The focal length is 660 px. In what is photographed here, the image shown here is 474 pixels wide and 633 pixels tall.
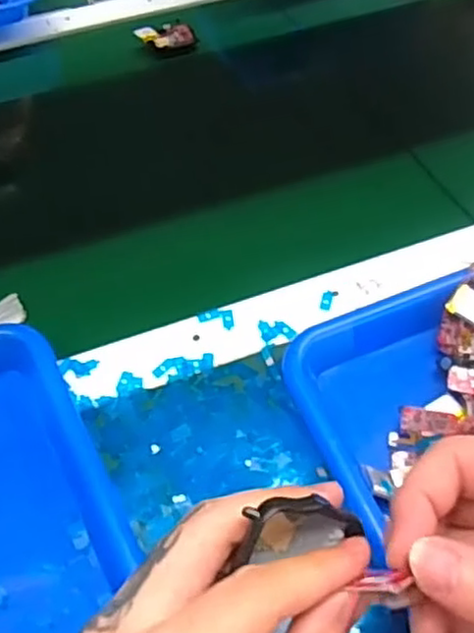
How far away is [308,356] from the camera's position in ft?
1.278

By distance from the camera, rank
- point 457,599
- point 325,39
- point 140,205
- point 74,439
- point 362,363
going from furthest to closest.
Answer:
point 140,205, point 325,39, point 362,363, point 74,439, point 457,599

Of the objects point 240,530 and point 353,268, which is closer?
point 240,530

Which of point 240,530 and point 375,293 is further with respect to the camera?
point 375,293

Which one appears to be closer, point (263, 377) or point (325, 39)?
point (263, 377)

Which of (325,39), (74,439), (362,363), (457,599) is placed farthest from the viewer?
(325,39)

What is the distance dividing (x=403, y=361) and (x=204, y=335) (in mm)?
126

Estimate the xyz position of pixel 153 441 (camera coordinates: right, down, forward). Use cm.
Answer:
(-4.8, 7.2, 39.3)

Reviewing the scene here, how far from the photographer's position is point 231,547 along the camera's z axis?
221 mm

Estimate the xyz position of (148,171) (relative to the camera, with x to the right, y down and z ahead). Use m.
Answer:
(-0.137, -0.224, 1.011)

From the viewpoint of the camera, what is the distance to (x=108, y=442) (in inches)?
15.46

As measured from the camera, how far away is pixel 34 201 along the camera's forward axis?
3.548ft

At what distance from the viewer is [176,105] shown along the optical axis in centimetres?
95.1

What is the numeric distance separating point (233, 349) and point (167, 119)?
63.5 cm

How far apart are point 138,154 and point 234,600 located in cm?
88.5

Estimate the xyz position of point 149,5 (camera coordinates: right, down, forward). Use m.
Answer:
(-0.093, -0.331, 0.681)

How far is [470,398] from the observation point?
0.380 m

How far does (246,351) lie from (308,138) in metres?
0.491

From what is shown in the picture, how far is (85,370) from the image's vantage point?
1.382 feet

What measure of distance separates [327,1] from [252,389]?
474 mm

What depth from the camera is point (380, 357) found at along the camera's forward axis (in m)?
0.410

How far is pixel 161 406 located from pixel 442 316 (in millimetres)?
179

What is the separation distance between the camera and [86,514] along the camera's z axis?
0.356m
